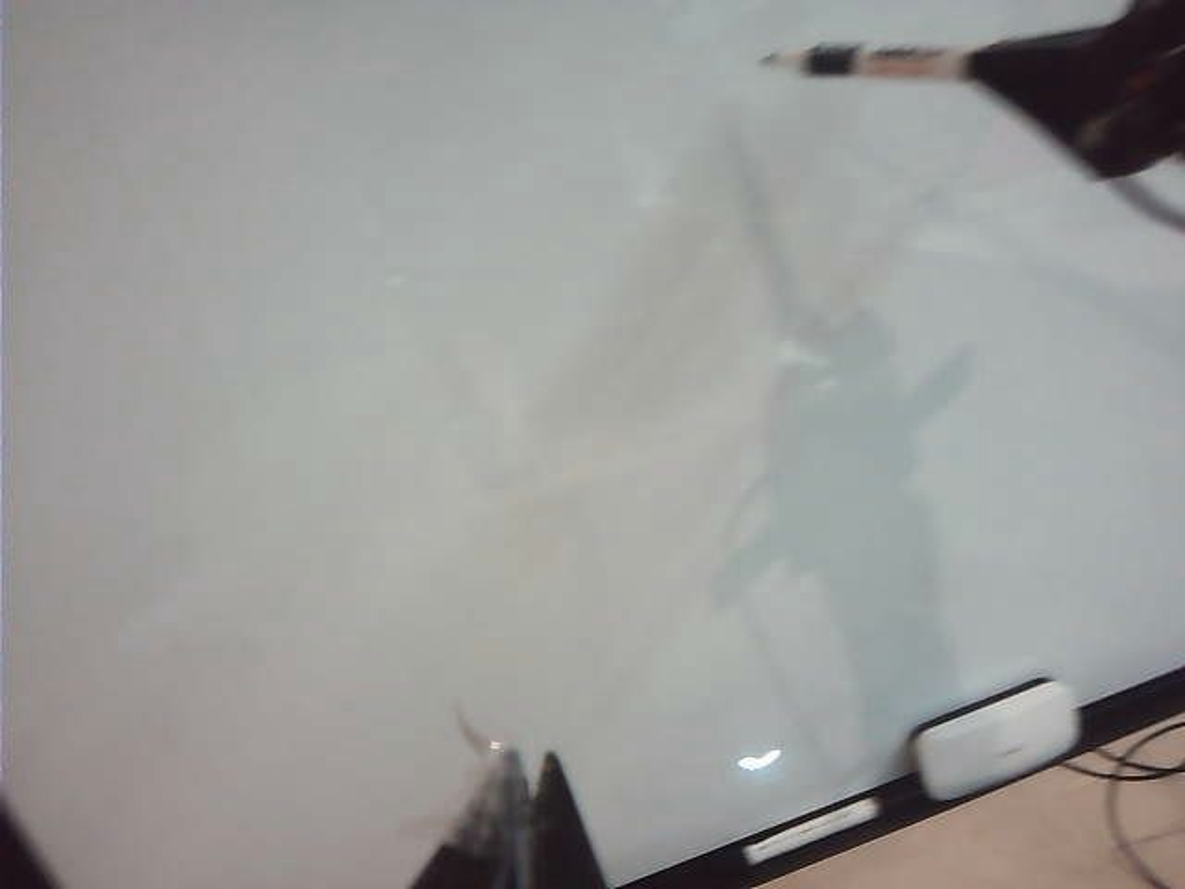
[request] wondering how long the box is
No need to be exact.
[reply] 14 cm
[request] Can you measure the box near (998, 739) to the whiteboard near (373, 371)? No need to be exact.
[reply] 54 cm
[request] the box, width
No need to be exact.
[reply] 7 cm
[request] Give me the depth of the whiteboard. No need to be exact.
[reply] 51 cm
